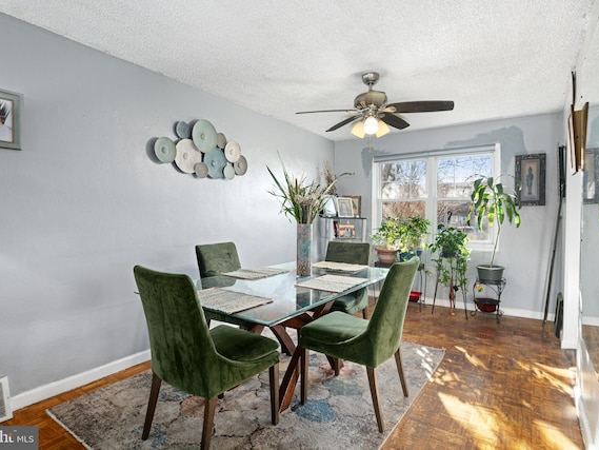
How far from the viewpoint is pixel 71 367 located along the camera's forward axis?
2297 millimetres

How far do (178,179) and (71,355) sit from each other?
1.49m

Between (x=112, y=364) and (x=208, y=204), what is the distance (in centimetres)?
149

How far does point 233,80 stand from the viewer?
295cm

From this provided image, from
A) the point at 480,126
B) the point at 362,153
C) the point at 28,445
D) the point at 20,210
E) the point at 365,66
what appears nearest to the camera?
the point at 28,445

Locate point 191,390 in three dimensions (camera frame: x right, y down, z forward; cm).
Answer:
(-48, 73, 154)

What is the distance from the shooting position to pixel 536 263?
3.86m

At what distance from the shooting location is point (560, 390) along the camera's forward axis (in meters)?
2.28

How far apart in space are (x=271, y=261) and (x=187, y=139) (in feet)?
5.41

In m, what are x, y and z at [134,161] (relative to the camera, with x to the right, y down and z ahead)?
(-1.26, -0.48, 2.65)

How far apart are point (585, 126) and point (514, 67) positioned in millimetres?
1090

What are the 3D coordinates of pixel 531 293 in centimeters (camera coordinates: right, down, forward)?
(261, 77, 389)

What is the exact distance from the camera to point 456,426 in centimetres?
189

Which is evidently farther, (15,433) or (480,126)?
(480,126)

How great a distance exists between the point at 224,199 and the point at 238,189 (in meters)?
0.22

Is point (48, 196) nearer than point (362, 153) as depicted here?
Yes

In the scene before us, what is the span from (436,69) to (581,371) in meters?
2.24

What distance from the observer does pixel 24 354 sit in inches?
82.2

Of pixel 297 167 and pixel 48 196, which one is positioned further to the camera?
pixel 297 167

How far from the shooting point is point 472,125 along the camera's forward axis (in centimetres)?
420

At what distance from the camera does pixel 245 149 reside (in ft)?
11.9

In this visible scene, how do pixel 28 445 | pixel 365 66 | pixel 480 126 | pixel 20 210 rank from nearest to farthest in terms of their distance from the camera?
pixel 28 445 → pixel 20 210 → pixel 365 66 → pixel 480 126

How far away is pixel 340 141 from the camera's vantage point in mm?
5202
